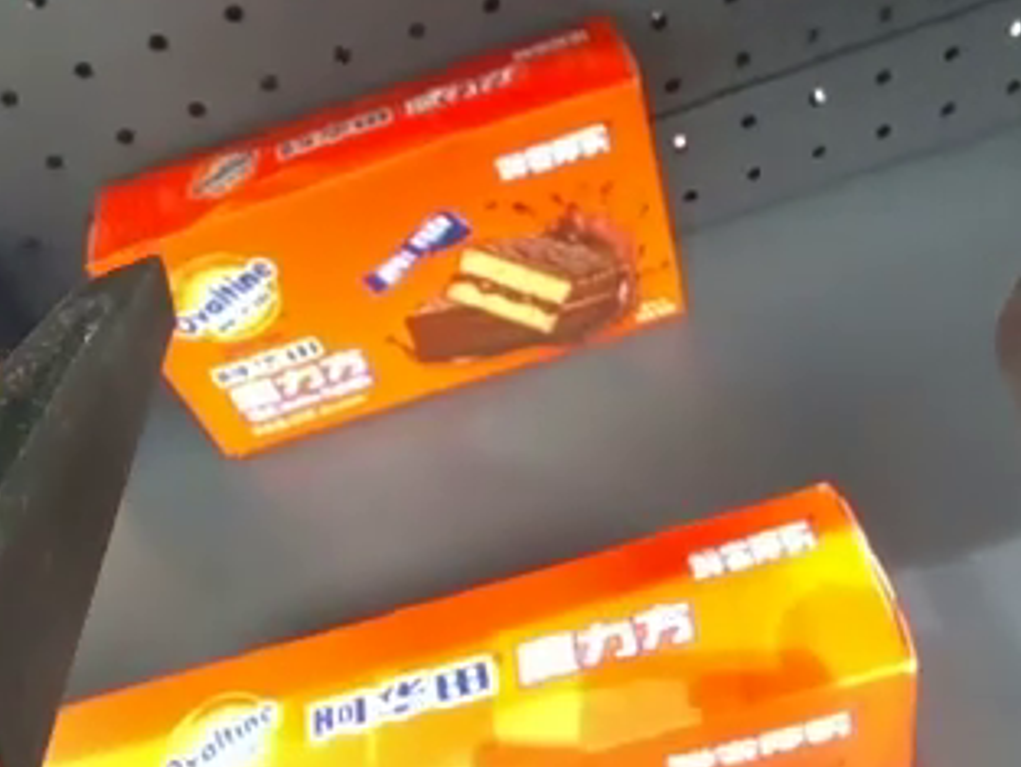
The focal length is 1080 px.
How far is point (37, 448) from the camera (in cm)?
9.3
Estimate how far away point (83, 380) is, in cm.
10.3
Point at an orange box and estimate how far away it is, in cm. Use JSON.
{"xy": [409, 243], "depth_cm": 34.0}
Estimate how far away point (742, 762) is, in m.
0.198
